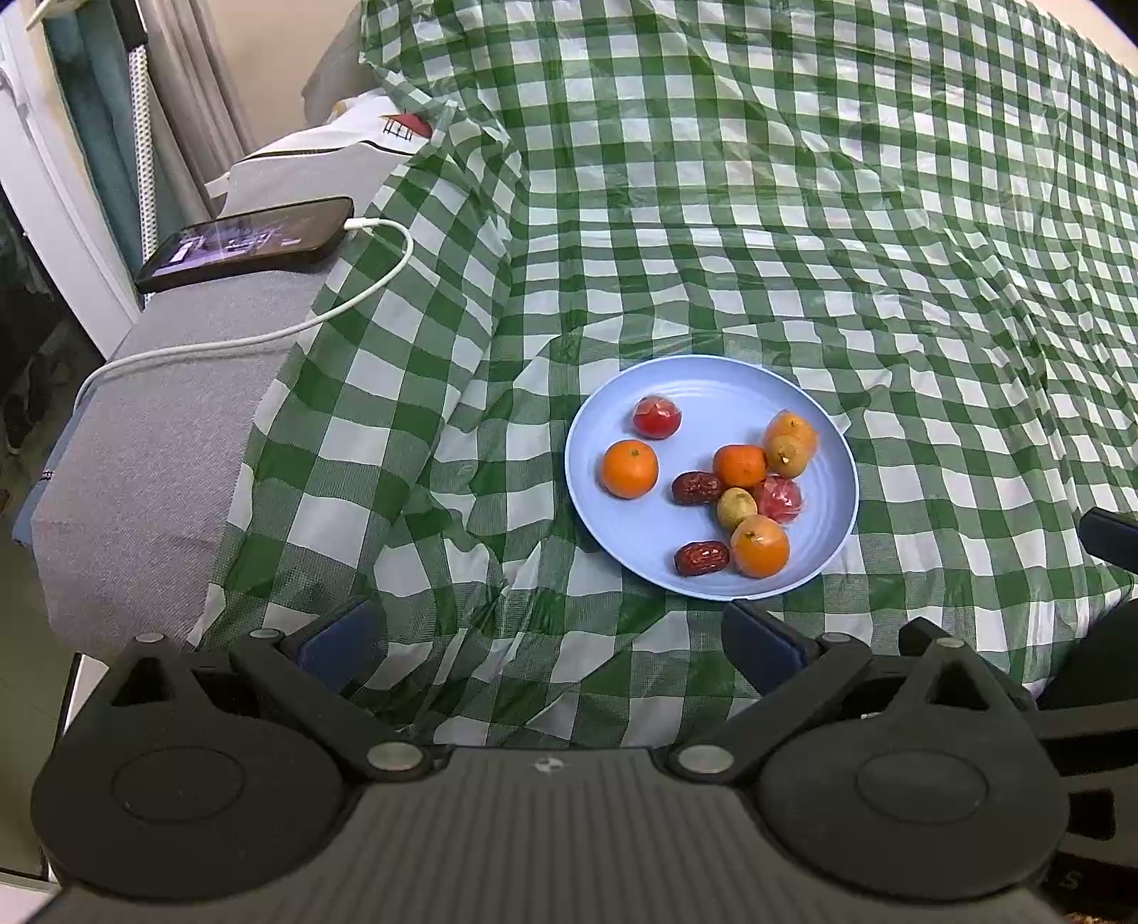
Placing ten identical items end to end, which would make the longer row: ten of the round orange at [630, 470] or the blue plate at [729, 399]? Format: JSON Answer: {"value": "the blue plate"}
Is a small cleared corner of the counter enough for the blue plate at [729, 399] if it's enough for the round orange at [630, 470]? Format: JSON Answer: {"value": "no"}
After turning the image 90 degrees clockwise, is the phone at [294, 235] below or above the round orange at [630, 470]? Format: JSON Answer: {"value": "above"}
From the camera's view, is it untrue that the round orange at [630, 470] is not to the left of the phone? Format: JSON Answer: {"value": "no"}
